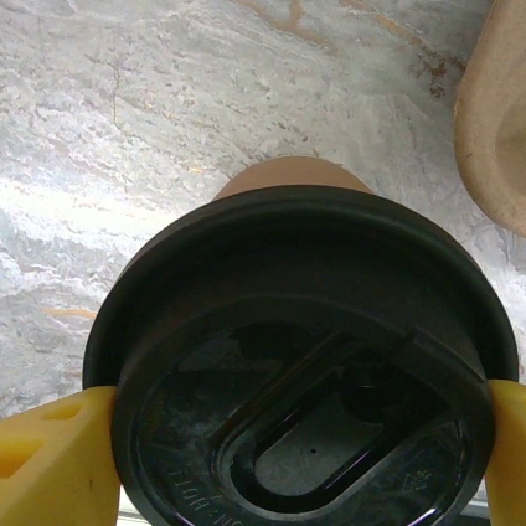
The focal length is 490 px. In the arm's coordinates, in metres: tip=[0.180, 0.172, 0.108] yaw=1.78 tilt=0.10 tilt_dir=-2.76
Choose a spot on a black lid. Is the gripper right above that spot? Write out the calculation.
Black lid: pixel (300, 345)
Spot straight below the gripper: (301, 412)
Offset right in the picture ≈ 0.001 m
Offset up in the picture ≈ 0.022 m
Picture right, in the arm's axes = (cos(yaw), sin(yaw)) = (cos(1.78), sin(1.78)) = (-0.208, 0.978)
Picture up, in the arm's axes = (-sin(yaw), cos(yaw)) = (-0.978, -0.208)
Move = offset right × picture right + offset up × picture up = 0.001 × (-0.208, 0.978) + 0.022 × (-0.978, -0.208) = (-0.022, -0.004) m
Goal = tip + move = (0.180, 0.172) + (-0.022, -0.004) = (0.158, 0.168) m
Length of the move = √((-0.022)² + (-0.004)²) = 0.022 m
Lined up (within 0.02 m)? 0.022 ≥ 0.02, so no
